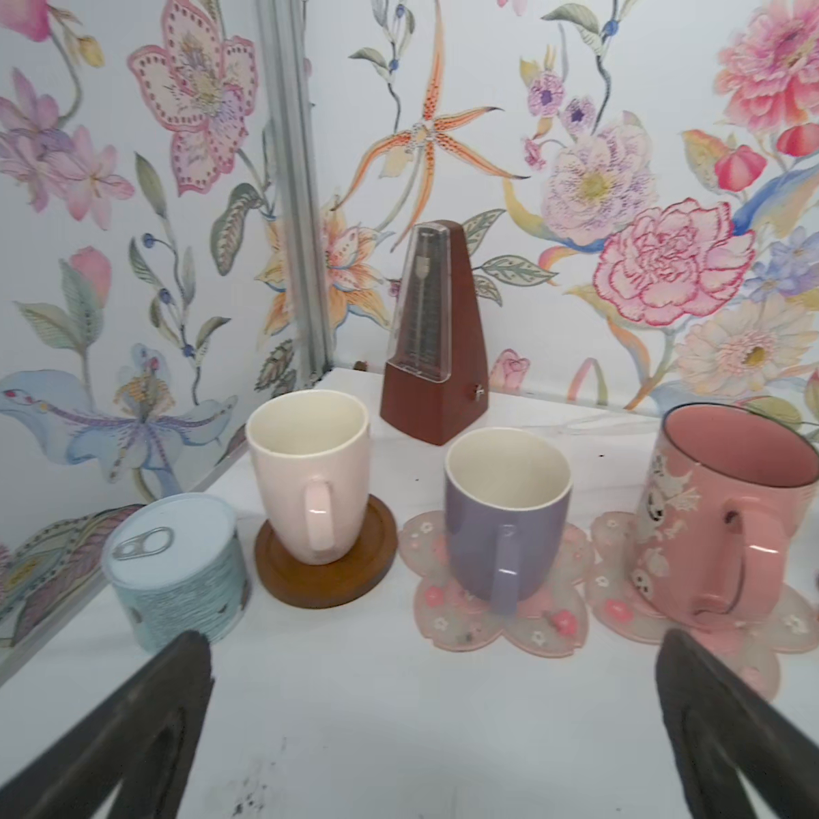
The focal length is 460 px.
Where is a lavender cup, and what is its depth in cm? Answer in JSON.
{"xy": [506, 473], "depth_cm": 36.0}
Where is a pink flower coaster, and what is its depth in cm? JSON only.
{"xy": [747, 646], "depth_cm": 30.1}
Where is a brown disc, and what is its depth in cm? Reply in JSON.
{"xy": [310, 587], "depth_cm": 32.2}
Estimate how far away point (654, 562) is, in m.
0.309
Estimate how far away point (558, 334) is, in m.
0.584
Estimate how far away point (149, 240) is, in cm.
40.9
